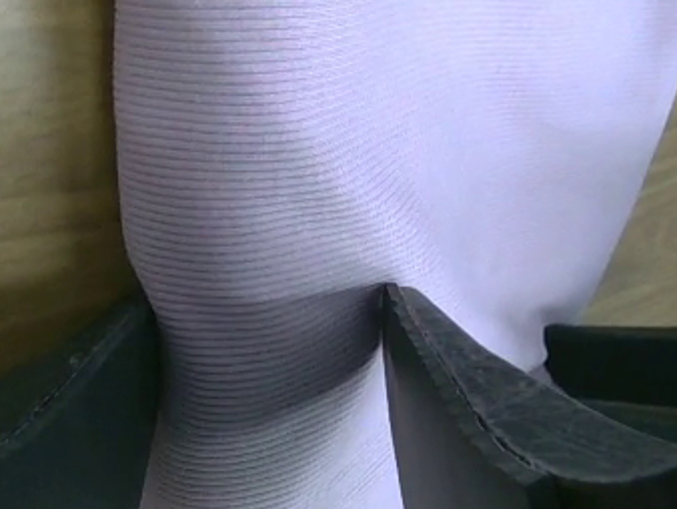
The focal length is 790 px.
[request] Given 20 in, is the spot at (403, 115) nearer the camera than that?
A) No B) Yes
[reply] B
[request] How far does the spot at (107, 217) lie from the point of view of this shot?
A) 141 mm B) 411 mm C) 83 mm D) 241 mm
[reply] A
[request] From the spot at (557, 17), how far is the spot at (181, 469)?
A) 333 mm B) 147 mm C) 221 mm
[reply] B
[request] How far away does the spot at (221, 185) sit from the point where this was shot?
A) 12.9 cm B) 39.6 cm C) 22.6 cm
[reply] A
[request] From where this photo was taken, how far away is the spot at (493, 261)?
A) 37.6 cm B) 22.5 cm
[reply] B
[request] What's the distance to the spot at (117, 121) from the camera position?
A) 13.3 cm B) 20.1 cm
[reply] A
